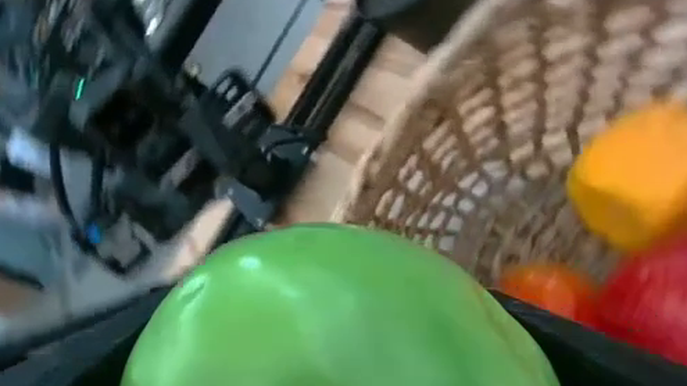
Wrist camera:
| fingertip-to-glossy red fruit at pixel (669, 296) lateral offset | 15.7 cm to the right. |
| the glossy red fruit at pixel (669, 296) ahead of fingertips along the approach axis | 8.0 cm. |
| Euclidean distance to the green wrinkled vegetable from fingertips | 4.8 cm. |
